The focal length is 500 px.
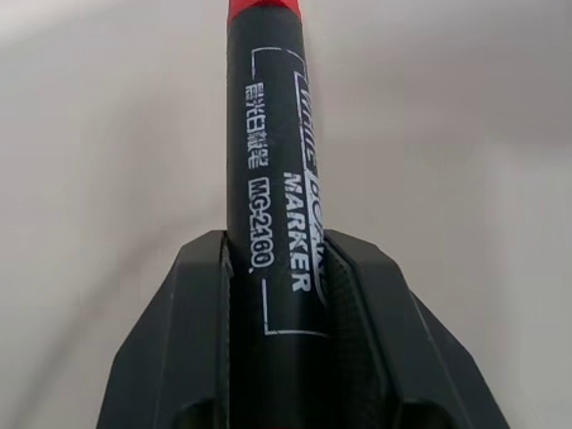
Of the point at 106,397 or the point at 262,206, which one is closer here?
the point at 106,397

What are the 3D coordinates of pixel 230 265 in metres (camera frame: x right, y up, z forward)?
(-0.009, -0.009, 0.084)

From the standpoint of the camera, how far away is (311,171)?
0.307 feet

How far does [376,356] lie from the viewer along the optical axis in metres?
0.064

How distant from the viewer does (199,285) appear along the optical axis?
0.233ft

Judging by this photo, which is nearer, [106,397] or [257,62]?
[106,397]

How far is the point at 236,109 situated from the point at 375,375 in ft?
0.194

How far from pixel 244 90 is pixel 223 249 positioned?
36 mm

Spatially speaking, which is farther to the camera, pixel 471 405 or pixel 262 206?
pixel 262 206

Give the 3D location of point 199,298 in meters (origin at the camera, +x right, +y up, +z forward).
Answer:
(-0.012, -0.012, 0.069)

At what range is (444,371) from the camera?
6.3 cm

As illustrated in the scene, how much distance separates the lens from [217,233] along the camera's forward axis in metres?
0.090

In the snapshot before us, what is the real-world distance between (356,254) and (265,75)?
0.142 feet

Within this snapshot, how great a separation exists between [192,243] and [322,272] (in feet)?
0.073

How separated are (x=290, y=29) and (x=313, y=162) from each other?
3.4 centimetres

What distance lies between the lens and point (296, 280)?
8.2 cm

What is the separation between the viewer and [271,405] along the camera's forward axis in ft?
0.241

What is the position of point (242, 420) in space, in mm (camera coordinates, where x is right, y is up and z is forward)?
(-7, -31, 74)

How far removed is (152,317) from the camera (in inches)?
2.65

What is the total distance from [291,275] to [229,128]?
3.5cm

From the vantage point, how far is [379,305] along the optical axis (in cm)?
6.9
